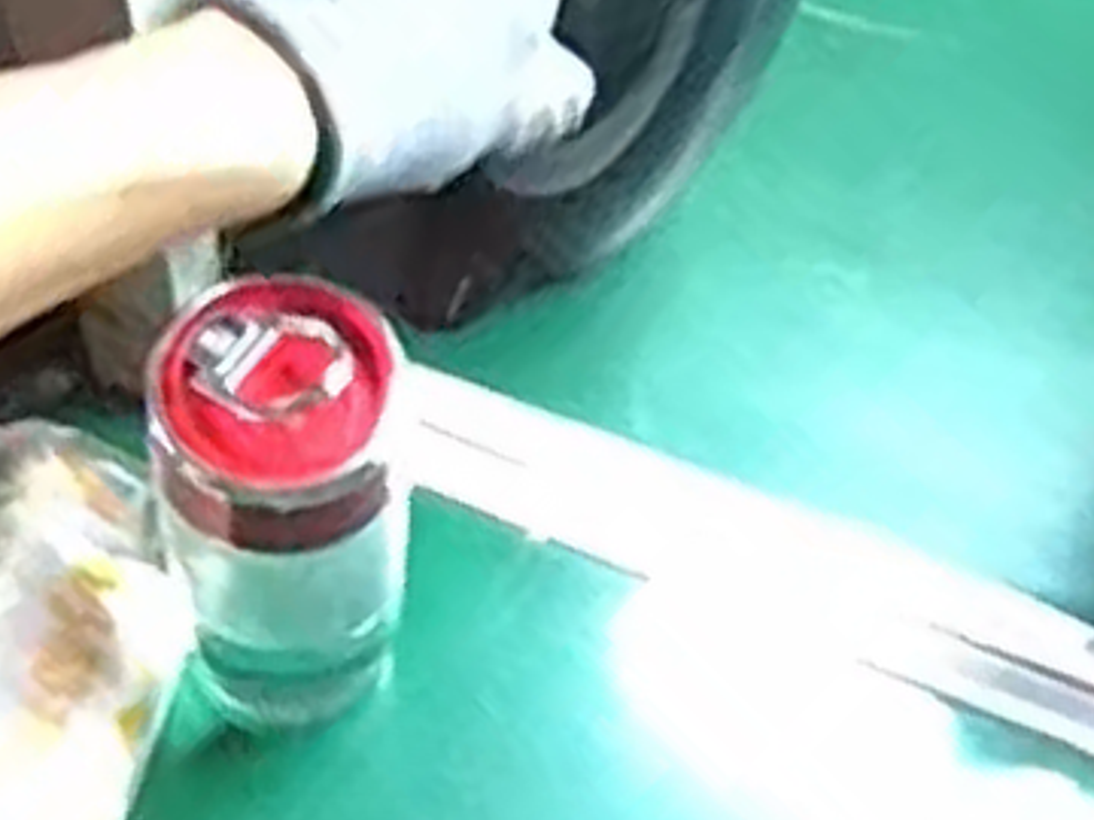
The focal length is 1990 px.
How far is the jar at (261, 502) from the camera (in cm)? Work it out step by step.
Edge pixels: (272, 276), (284, 730)
Actual span ≈ 13.1 cm
Apparent span = √((284 - 272)² + (730 - 276)²) = 454 px
Distance = focal length × actual span / apparent span = 1990 × 13.1 / 454 = 57.4 cm
